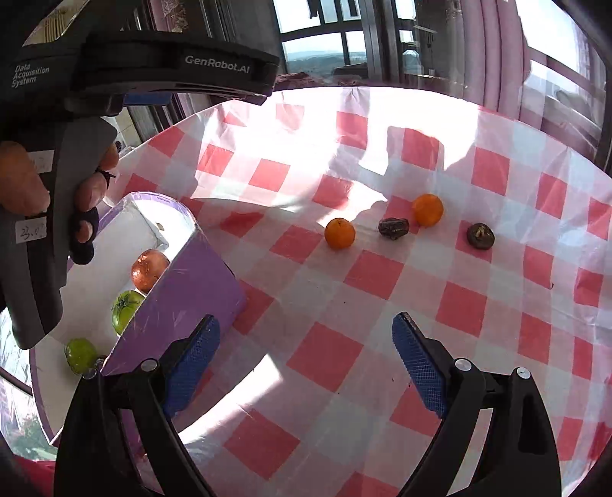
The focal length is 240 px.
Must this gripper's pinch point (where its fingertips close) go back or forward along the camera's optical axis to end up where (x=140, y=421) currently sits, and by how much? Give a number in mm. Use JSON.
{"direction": "back", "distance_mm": 90}

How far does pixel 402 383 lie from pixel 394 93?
359 millimetres

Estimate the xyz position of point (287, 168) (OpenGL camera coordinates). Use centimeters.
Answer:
(-3.3, 14.1, -37.6)

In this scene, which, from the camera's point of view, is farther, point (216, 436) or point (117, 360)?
point (216, 436)

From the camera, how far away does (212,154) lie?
389 millimetres

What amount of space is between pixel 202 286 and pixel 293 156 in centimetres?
27.5

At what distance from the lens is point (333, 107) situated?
0.32 metres

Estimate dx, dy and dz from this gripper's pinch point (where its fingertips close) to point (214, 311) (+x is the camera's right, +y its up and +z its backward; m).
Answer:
(-0.087, -0.018, -0.074)

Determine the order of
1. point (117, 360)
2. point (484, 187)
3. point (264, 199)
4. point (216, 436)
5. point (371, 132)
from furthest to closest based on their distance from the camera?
1. point (264, 199)
2. point (371, 132)
3. point (484, 187)
4. point (216, 436)
5. point (117, 360)

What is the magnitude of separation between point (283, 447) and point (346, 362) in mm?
107

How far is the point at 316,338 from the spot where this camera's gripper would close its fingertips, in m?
0.12

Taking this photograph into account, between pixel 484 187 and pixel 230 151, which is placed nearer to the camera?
pixel 484 187

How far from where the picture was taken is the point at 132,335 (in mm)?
131

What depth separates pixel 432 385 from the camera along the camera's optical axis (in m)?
0.07

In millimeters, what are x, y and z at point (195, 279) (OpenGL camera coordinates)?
(-91, -22, -177)

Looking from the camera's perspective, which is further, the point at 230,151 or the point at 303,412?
the point at 230,151

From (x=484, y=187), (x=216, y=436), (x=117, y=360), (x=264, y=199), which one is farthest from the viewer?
(x=264, y=199)

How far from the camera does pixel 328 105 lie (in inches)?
12.53

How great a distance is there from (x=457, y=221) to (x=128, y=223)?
1.674 ft

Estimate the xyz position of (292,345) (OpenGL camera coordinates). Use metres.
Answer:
(-0.016, -0.096, -0.234)

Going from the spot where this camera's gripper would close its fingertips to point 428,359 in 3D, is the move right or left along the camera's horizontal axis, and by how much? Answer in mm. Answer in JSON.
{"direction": "right", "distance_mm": 44}

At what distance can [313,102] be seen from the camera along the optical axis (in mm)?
325

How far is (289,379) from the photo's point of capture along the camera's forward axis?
0.21 m

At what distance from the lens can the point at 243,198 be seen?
371 mm

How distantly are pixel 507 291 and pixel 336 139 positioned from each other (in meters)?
0.33

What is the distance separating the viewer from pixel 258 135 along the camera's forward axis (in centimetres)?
38.6

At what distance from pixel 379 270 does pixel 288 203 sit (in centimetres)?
17.6
